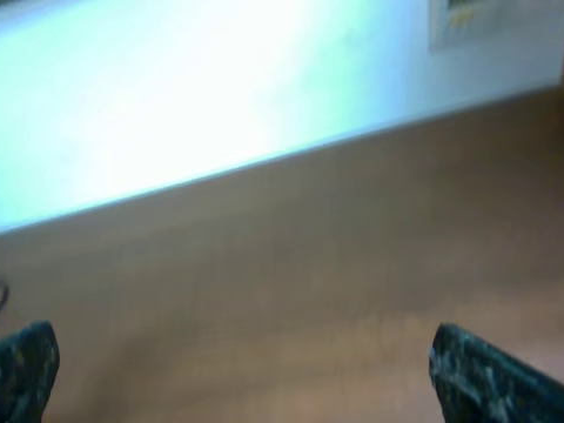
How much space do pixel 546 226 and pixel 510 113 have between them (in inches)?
12.16

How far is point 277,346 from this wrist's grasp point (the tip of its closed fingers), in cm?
36.6

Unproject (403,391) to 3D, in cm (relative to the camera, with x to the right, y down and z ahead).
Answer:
(11.5, 17.2, 37.5)

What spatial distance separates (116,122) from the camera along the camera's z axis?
0.693m

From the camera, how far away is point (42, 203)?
30.25 inches

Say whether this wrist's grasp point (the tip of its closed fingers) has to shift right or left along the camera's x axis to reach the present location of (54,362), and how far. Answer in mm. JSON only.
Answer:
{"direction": "left", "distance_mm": 47}

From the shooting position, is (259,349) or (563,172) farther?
(563,172)

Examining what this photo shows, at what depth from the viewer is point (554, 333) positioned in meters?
0.394

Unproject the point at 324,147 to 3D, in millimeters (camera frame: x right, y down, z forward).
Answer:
(83, -128, 771)

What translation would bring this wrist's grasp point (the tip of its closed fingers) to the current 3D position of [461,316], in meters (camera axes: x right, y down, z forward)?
(0.200, 0.078, 0.332)

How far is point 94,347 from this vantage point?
0.489 m

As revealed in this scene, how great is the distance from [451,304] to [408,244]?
10.5 centimetres

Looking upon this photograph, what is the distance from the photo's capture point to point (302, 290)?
1.629 ft

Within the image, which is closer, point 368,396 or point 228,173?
point 368,396

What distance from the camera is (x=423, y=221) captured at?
553 mm

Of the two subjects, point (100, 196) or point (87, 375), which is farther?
point (100, 196)

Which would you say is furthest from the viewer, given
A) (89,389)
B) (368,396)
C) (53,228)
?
(53,228)

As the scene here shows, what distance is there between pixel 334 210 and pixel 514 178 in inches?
10.25

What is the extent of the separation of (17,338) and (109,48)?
66.6 cm

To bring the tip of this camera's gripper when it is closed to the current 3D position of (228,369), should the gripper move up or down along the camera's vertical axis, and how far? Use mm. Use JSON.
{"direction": "down", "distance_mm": 144}

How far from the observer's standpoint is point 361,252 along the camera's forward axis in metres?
0.531

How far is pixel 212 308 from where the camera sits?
0.503m

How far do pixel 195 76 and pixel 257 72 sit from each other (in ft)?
0.365

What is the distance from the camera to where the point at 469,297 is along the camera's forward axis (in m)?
0.443

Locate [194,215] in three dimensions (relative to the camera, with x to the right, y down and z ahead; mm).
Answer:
(-160, 7, 682)

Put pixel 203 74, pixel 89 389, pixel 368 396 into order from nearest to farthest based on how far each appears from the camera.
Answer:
1. pixel 368 396
2. pixel 89 389
3. pixel 203 74

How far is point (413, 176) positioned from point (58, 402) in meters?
0.595
